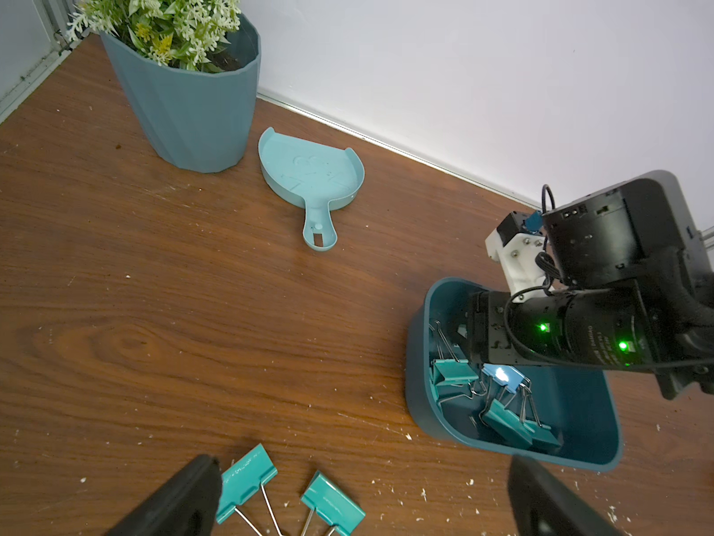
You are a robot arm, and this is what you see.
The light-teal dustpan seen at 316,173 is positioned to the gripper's left.
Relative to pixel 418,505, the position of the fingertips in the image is higher.
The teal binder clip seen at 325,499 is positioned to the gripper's left.
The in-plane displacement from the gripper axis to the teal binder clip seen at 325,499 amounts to 1.2 in left and 7.1 in down.
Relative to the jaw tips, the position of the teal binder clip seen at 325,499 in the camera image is lower.
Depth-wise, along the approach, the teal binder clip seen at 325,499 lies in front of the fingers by 3.5 in.
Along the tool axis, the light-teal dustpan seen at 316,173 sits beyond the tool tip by 15.0 in.
